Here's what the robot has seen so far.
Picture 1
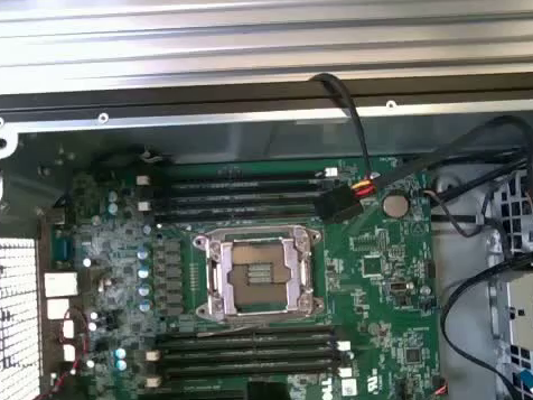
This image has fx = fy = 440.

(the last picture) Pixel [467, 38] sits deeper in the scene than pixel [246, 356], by 5 cm.
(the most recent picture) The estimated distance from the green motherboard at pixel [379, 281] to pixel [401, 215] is 6 cm.
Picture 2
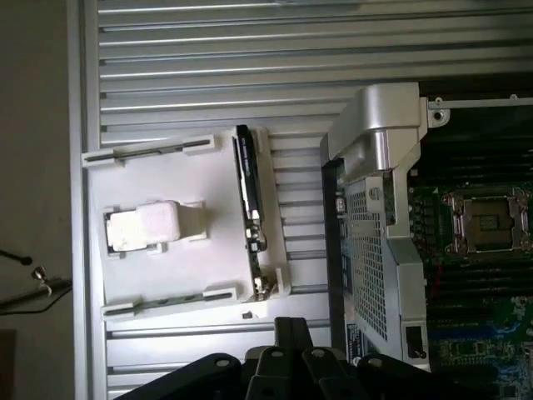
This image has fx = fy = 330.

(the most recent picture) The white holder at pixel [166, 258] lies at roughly 37 cm from the camera.
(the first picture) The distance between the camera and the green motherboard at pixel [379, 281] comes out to 36 cm.
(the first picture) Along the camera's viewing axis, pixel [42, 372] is 30 cm out.
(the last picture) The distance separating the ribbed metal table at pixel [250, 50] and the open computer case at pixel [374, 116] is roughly 23 cm.
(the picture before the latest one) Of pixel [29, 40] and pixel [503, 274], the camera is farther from pixel [29, 40].
